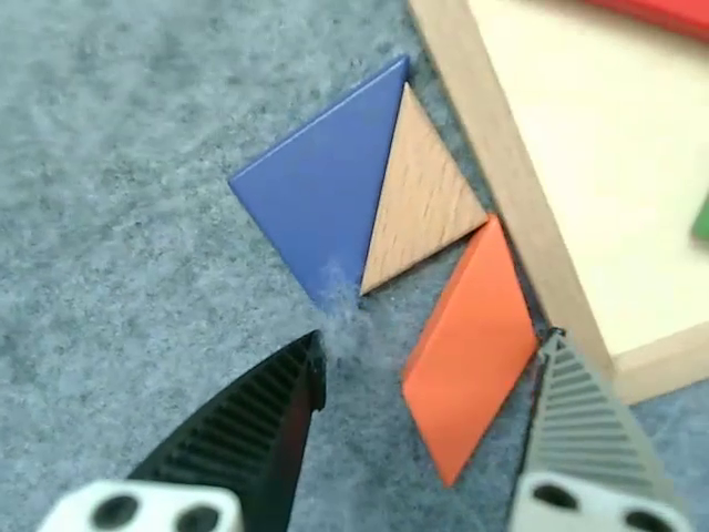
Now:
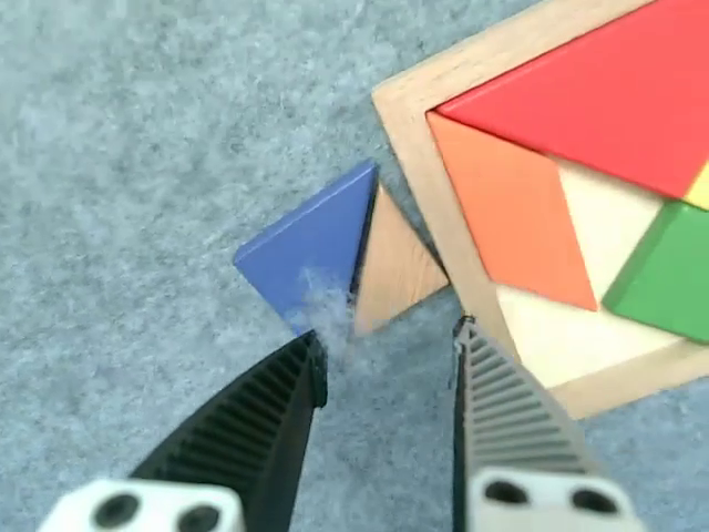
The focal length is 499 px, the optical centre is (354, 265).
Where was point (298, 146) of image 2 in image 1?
[292, 20]
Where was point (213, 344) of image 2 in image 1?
[192, 287]
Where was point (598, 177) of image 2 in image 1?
[672, 47]
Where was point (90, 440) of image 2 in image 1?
[50, 417]
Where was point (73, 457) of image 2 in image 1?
[32, 440]
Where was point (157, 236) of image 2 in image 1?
[126, 144]
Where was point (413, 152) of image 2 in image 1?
[433, 5]
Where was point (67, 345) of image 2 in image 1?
[22, 289]
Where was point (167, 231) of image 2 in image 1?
[138, 136]
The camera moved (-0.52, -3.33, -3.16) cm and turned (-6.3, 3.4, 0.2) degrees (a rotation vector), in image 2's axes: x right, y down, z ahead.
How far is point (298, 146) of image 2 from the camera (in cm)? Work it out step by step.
Same point in image 1: (292, 20)
Lens distortion: small
With the camera's turn undone = (292, 20) rotated by (6.3, -3.4, -0.2) degrees = (256, -55)
Disparity in y = -55 - 146 = -201 px
Pixels from centre = -55 - 265 = -320 px
Depth = (focal length * move down - pixels from centre * move ahead) / disparity = (499 * (-3.33) - (-320) * (-3.16)) / (-201) = (-1661.67 - 1011.2) / (-201) = -2672.87 / (-201) = 13.3 cm
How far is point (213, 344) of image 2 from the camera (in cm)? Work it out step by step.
Same point in image 1: (192, 287)
Lens distortion: small
With the camera's turn undone = (192, 287) rotated by (6.3, -3.4, -0.2) degrees = (158, 233)
Disparity in y = 233 - 344 = -111 px
Pixels from centre = 233 - 265 = -32 px
Depth = (focal length * move down - pixels from centre * move ahead) / disparity = (499 * (-3.33) - (-32) * (-3.16)) / (-111) = (-1661.67 - 101.12) / (-111) = -1762.79 / (-111) = 15.9 cm
